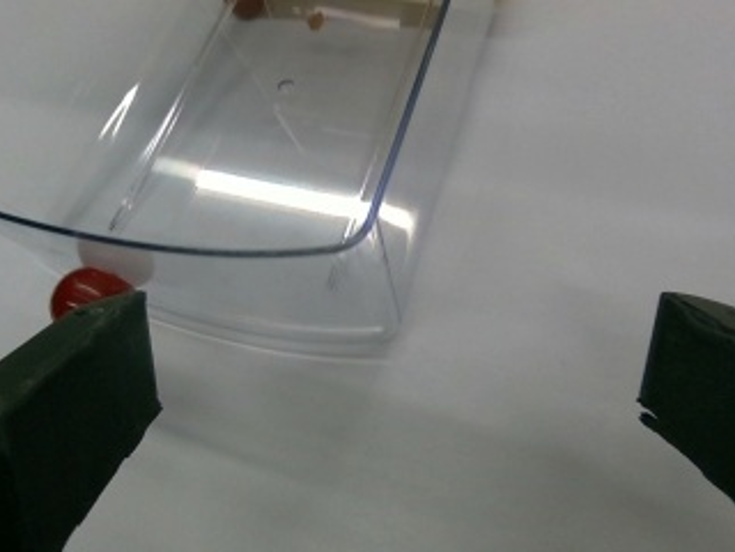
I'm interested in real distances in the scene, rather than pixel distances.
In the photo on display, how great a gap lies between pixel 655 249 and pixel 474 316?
0.055 metres

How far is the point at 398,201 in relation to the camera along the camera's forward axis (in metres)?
0.159

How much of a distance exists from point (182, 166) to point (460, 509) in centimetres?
14.1

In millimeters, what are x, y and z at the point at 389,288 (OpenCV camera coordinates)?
(6, 4, 143)

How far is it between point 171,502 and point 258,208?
8.9 cm

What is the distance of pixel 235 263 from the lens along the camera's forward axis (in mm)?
152

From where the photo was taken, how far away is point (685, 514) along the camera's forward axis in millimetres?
108

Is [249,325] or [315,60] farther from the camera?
[315,60]

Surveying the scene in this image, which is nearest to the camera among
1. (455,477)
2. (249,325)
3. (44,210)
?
(455,477)

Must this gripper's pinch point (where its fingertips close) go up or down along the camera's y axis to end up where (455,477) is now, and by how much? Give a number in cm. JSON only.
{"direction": "down", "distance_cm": 4.0}

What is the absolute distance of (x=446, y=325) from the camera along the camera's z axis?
0.136 metres

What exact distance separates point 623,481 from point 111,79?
23.0 cm

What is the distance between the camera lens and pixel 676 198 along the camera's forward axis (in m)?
0.149

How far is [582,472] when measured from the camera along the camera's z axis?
0.114 m

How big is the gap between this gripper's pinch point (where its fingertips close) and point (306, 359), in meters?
0.036

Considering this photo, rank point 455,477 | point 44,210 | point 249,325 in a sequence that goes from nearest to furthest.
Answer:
point 455,477
point 249,325
point 44,210

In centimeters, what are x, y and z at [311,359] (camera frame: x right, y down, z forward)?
(-1.5, 2.3, 13.5)

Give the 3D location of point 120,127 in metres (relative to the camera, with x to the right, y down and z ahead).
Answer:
(-0.096, -0.057, 0.190)

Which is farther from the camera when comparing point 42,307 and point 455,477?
point 42,307

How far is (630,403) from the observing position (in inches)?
4.76

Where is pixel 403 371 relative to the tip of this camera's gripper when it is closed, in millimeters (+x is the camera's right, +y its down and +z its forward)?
(3, 18, 18)

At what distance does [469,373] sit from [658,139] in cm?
10.2

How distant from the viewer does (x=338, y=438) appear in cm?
12.3

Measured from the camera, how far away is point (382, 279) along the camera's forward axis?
5.71 inches

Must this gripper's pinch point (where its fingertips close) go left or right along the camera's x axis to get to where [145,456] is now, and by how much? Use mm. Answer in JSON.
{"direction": "left", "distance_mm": 62}

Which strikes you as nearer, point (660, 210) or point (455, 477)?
point (455, 477)

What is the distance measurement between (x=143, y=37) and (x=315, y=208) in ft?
0.438
